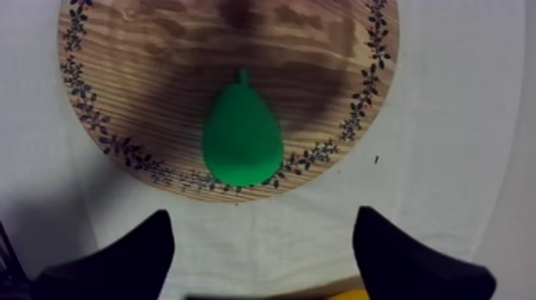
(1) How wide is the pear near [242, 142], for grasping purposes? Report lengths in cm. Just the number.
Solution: 6.0
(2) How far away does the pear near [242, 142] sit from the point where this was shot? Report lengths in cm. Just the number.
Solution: 21.3
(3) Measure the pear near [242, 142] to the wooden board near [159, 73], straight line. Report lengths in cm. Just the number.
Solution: 9.5
